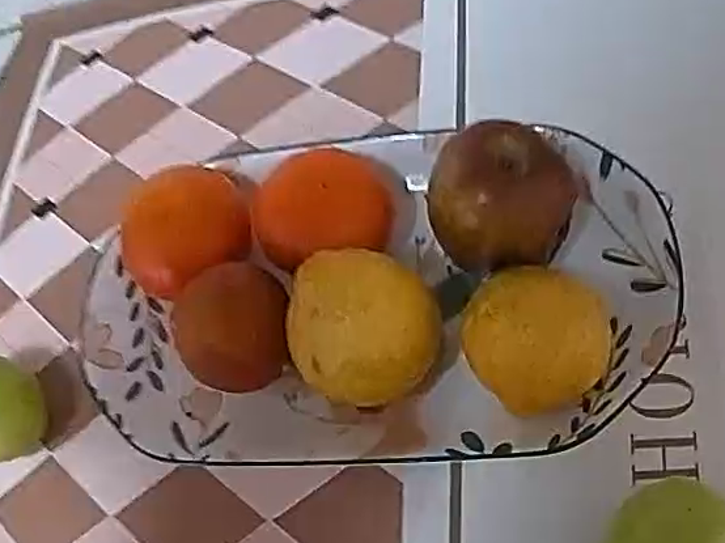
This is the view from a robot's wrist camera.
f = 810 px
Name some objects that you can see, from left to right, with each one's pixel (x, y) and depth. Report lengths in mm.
1. orange fruit: [179, 223], 342 mm
2. orange fruit: [228, 322], 318 mm
3. orange fruit: [316, 200], 336 mm
4. yellow lemon: [364, 329], 301 mm
5. yellow lemon: [538, 338], 295 mm
6. oval patterned plate: [622, 241], 353 mm

